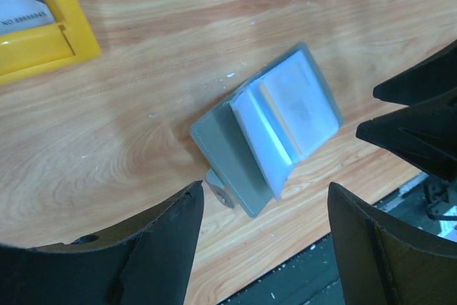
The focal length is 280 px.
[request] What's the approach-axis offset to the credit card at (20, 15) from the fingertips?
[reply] Something like 10.4 cm.
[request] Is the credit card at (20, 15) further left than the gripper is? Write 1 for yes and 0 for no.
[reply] 1
